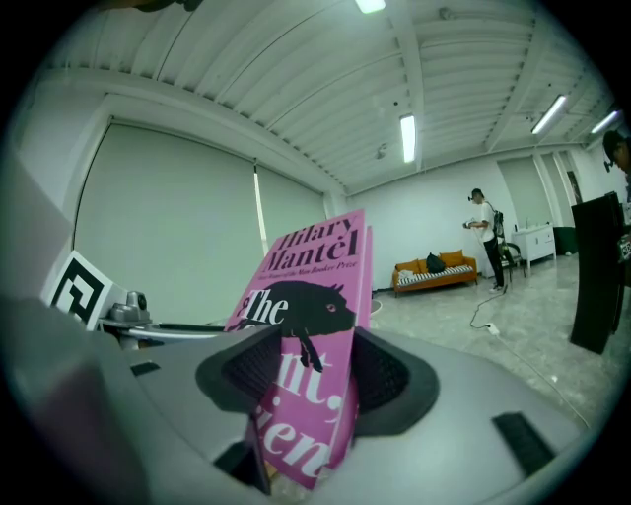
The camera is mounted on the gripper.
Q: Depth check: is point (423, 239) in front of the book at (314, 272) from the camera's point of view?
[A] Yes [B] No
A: [B] No
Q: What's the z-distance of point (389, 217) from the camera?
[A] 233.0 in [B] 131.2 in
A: [B] 131.2 in
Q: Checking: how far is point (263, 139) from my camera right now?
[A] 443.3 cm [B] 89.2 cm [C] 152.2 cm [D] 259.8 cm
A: [C] 152.2 cm
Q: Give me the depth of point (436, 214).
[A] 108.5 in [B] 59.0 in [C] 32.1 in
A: [A] 108.5 in
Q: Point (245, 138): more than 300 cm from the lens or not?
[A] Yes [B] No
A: [B] No
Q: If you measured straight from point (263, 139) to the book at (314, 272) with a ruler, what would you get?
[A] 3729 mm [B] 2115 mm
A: [B] 2115 mm
